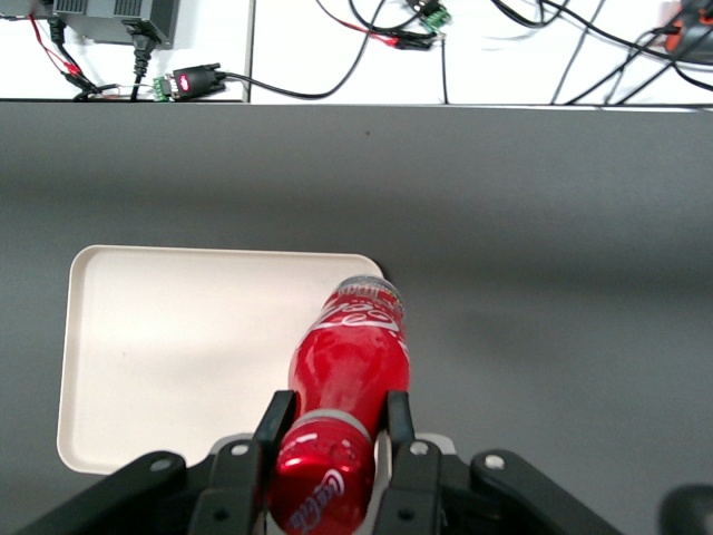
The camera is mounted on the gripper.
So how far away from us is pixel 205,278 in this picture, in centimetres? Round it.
about 51 cm
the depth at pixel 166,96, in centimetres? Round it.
about 53 cm
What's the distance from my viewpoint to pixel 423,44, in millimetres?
about 507 mm
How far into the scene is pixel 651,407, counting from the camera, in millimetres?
about 453 mm
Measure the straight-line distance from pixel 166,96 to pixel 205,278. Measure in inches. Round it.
about 9 in
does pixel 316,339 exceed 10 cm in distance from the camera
yes
